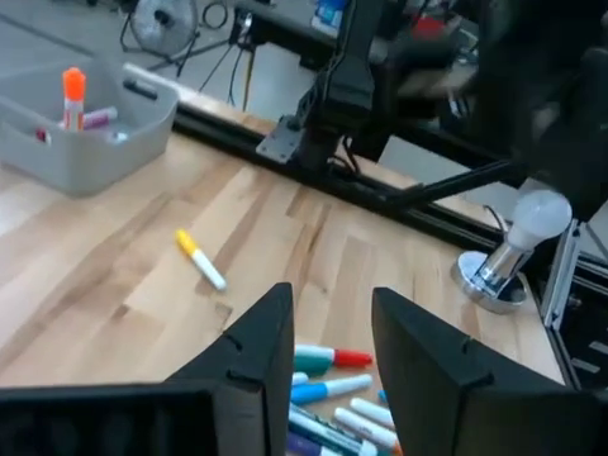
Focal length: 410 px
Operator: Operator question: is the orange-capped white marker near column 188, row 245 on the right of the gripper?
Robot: Nope.
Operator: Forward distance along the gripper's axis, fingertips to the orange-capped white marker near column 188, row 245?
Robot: Looks like 29.8 centimeters.
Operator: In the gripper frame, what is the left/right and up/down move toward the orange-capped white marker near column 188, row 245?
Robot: Move 12.7 centimeters to the left and 10.3 centimeters down.
